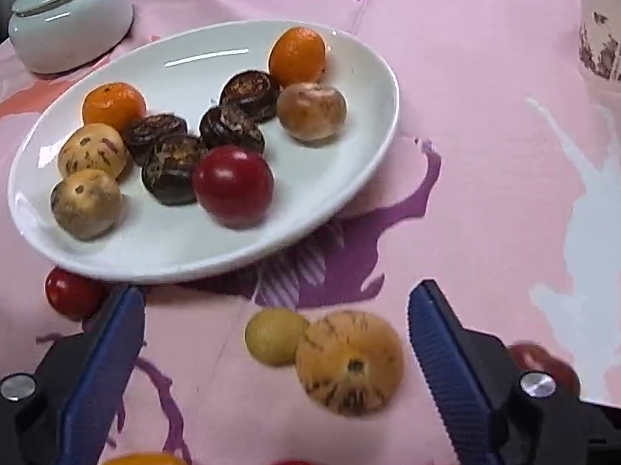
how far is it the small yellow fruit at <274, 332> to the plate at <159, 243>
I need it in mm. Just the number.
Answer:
95
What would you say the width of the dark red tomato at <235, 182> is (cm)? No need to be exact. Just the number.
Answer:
4
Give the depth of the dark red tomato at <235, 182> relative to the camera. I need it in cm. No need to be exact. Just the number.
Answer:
23
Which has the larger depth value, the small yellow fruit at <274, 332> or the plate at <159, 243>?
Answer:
plate
